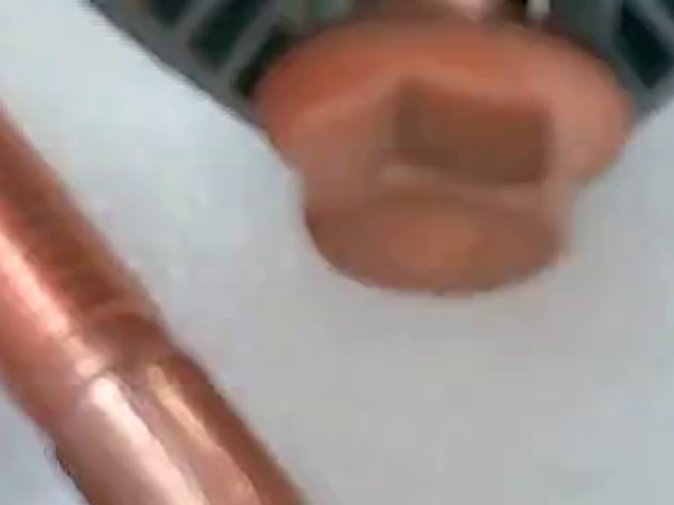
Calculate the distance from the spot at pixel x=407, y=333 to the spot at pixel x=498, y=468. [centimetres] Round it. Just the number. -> 3
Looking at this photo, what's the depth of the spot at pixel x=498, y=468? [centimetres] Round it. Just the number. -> 13
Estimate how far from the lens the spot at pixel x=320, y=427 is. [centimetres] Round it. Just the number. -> 12
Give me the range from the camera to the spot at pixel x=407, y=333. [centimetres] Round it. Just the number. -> 12
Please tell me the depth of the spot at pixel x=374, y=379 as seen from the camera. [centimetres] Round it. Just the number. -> 12
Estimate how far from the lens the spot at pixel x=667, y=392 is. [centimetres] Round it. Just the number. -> 12
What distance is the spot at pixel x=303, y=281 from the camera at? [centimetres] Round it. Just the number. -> 11
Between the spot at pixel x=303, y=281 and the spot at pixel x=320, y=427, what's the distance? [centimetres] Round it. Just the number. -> 2
